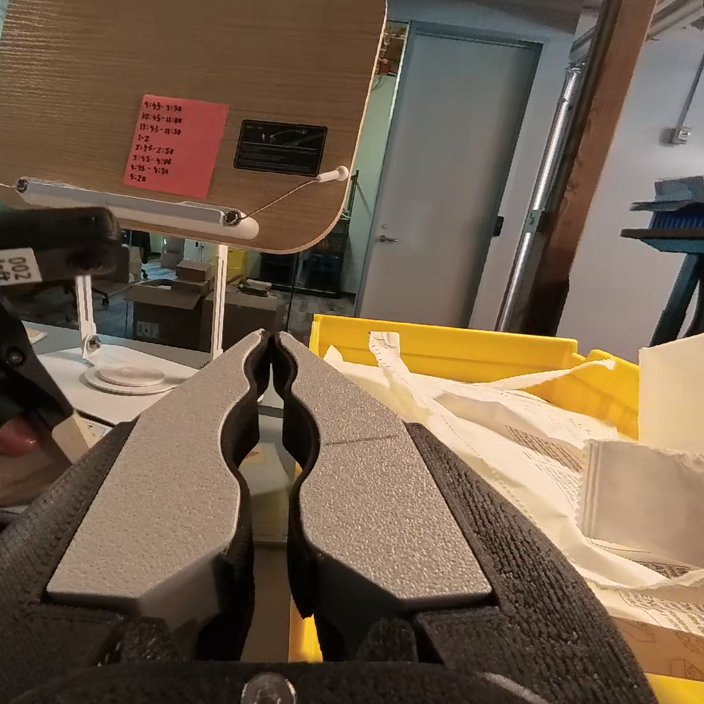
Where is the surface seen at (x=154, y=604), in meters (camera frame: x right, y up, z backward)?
(-0.028, -0.035, -0.058)

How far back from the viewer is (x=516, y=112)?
12.964 feet

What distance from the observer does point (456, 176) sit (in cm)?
402.0

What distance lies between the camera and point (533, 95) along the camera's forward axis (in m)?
3.869

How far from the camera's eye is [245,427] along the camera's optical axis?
0.101 metres

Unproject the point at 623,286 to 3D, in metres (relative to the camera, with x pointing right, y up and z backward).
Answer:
(2.241, 0.535, -4.608)

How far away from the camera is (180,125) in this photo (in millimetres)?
379

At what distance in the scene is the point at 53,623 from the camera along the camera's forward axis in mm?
53

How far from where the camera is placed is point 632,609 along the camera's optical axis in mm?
159

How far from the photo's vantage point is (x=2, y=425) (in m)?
0.189

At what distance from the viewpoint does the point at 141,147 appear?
0.378 meters

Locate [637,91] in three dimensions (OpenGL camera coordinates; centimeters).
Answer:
(223.4, 211.7, -449.1)

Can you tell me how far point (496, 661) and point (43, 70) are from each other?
525 mm
